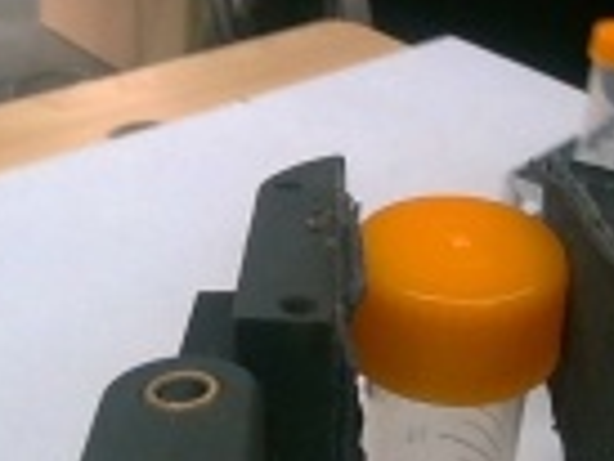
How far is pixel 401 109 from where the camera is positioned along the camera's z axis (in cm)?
57.3

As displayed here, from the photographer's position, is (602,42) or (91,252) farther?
(91,252)

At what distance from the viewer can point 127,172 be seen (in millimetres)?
479

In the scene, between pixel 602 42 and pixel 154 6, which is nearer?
pixel 602 42

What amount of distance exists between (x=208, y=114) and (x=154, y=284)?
166 millimetres

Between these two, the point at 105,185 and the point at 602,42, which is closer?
the point at 602,42

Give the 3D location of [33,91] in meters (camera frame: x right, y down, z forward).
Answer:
(-0.582, -0.297, 2.106)

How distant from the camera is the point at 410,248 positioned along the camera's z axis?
93 millimetres

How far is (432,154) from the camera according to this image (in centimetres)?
52.9

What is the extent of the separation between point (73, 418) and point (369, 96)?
0.313 metres

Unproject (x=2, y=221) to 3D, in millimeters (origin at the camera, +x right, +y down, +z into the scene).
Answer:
(-133, -4, 432)

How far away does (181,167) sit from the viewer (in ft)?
1.600

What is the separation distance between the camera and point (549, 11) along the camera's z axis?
4.406ft

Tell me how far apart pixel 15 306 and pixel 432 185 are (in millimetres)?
219

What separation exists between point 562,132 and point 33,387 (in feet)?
1.162

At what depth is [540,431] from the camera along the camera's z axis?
35.1 centimetres

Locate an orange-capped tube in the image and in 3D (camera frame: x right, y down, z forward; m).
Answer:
(459,306), at (0.014, 0.007, 0.089)

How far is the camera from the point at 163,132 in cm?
52.0
